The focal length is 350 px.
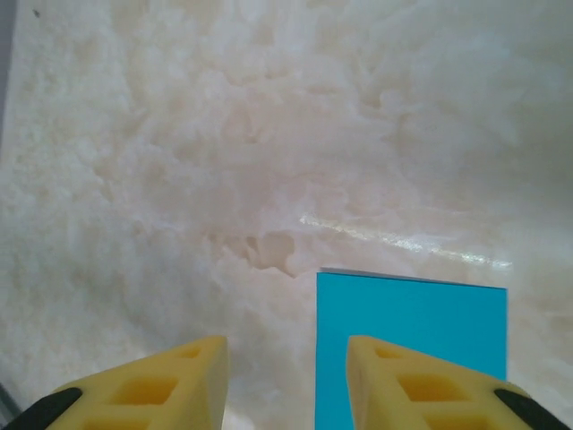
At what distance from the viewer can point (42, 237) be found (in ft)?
1.363

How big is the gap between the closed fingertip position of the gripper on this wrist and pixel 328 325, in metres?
0.117

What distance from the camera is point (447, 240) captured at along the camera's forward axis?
172 millimetres

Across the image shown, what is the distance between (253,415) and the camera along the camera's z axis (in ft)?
0.761

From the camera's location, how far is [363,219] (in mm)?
196

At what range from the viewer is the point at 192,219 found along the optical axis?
272mm

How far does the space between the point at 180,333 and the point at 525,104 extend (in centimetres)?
26.5

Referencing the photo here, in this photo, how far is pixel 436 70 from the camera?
17.8 centimetres

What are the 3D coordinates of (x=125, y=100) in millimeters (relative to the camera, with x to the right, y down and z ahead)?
(-153, -112, 331)

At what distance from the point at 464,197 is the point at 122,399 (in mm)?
161

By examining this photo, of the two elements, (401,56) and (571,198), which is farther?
(401,56)

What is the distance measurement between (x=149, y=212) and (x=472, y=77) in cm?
25.5

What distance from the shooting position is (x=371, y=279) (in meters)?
0.192

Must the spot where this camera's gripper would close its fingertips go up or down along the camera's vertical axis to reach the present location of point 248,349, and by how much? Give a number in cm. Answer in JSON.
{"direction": "down", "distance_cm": 5.3}

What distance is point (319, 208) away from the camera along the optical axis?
0.212 meters

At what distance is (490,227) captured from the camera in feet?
0.530

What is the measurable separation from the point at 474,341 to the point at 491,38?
14.3 cm

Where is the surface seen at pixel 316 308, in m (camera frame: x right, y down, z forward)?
(0.018, 0.053, 0.210)

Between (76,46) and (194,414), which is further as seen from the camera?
(76,46)

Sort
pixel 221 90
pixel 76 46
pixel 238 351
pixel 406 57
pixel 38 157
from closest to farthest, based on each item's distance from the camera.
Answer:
pixel 406 57 < pixel 238 351 < pixel 221 90 < pixel 76 46 < pixel 38 157

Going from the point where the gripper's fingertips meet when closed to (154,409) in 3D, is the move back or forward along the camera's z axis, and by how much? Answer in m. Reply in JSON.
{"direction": "back", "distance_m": 0.036}

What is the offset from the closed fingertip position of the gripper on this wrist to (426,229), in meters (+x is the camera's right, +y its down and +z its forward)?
(0.070, -0.030, 0.084)

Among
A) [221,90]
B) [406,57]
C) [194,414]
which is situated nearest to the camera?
[194,414]

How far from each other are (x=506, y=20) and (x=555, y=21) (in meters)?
0.019

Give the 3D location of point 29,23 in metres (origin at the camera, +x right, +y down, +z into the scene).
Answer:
(-0.344, -0.260, 0.466)

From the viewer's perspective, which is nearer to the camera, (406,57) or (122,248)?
(406,57)

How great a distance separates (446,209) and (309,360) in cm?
11.7
